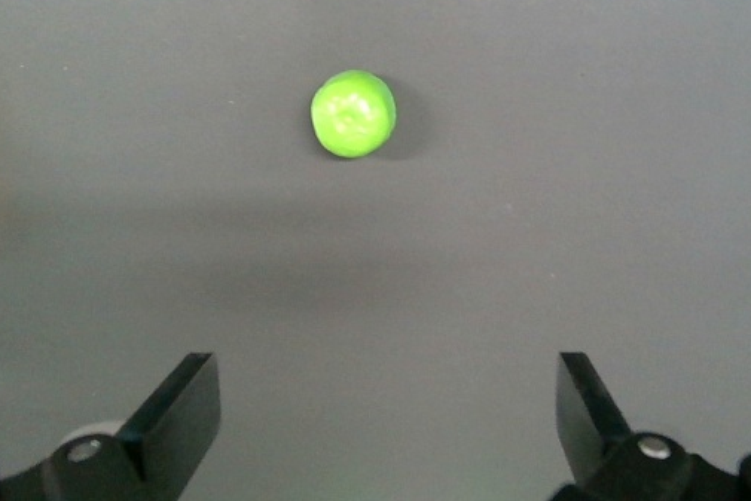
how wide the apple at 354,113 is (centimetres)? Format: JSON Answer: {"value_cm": 7.5}
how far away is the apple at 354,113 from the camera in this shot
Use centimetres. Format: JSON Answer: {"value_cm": 49.3}
